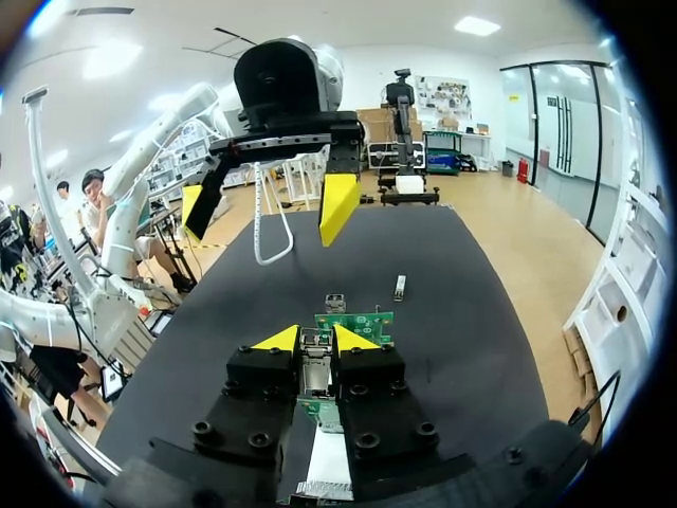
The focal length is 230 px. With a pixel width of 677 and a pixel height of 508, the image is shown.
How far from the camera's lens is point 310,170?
2804 millimetres

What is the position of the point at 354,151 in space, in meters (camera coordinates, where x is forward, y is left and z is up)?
(0.137, -0.019, 0.063)

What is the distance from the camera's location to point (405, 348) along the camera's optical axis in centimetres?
28.0

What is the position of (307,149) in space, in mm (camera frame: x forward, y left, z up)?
(176, 15, 83)

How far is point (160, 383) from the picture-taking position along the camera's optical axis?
251 mm

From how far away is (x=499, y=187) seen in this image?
2.49m

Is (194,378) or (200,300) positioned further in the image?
(200,300)

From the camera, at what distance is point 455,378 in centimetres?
21.8

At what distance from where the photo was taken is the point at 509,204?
79.88 inches

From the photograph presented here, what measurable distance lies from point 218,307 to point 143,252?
54.27 inches

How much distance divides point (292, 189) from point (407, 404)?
2.95 meters

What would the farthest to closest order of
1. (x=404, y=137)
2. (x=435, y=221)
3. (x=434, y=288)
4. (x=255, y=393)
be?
(x=404, y=137), (x=435, y=221), (x=434, y=288), (x=255, y=393)

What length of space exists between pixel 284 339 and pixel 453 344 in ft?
0.92

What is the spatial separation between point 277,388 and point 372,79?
4208mm

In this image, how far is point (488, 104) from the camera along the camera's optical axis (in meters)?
2.67

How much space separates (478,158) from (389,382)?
446.5cm

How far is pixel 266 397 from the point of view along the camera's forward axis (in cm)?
6.5

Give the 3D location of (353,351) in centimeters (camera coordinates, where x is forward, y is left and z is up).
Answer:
(8.2, -1.1, -4.2)

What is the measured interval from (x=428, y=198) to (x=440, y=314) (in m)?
2.19

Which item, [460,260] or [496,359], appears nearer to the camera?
[496,359]

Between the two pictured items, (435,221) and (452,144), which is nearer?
(435,221)

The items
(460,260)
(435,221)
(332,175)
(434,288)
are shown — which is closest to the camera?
(332,175)

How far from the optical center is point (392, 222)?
587mm
